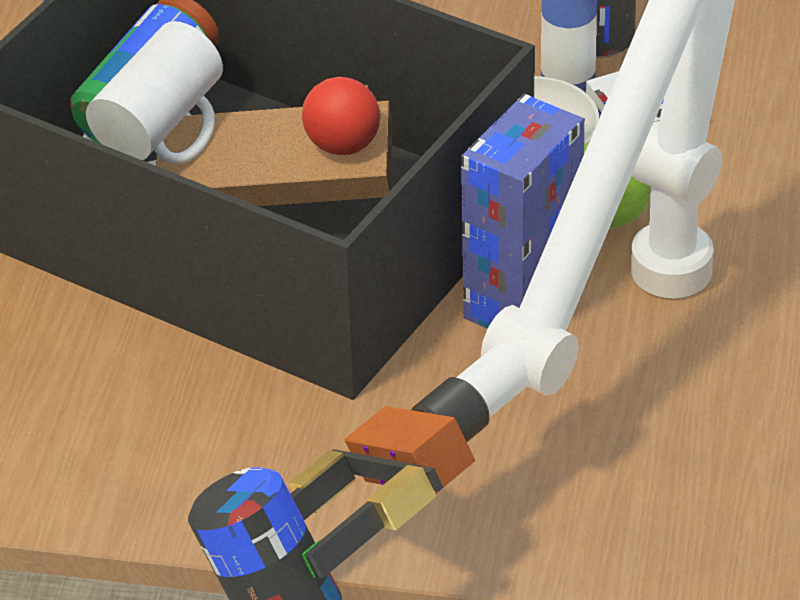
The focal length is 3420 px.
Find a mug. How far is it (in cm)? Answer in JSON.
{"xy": [158, 95], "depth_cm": 288.8}
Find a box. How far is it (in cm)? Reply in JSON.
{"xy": [514, 201], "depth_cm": 278.6}
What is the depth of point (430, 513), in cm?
274.7
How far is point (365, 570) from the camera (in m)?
2.703
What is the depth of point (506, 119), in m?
2.822
